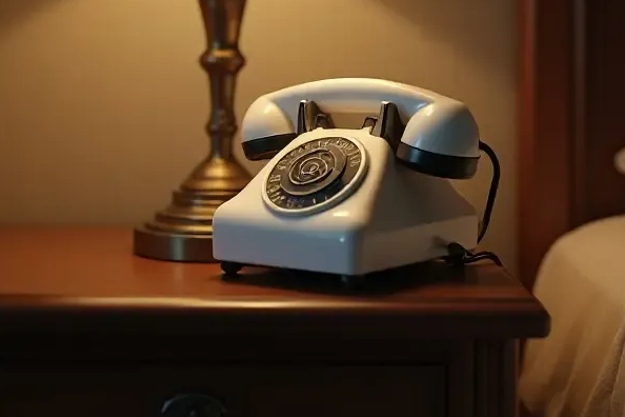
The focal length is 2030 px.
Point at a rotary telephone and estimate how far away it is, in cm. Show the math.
Location: (354, 180)
Opposite edges: (216, 211), (494, 152)
Span in pixels = √((494 - 216)² + (211 - 152)²) = 284 px
True span ≈ 23.1 cm
Depth = focal length × true span / span in pixels = 2030 × 23.1 / 284 = 165.1 cm
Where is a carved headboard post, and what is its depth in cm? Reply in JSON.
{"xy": [545, 16], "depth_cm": 194.9}
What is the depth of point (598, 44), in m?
1.948
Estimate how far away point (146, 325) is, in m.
1.568
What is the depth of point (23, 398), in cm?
159.0
